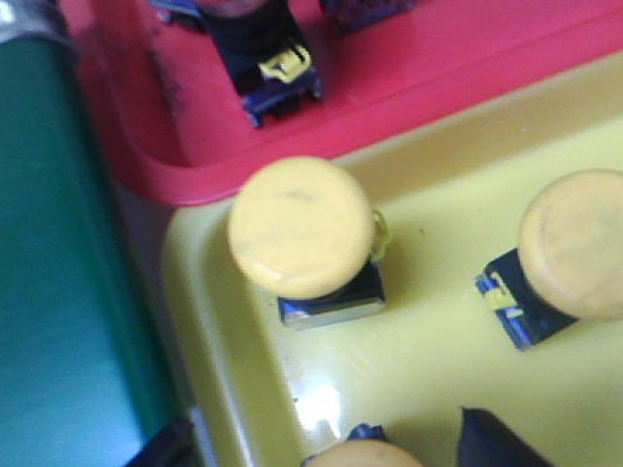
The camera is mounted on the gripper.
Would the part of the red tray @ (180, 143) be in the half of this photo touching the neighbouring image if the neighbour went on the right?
no
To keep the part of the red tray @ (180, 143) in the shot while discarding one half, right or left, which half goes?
right
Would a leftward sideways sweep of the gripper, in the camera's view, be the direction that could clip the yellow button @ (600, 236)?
no
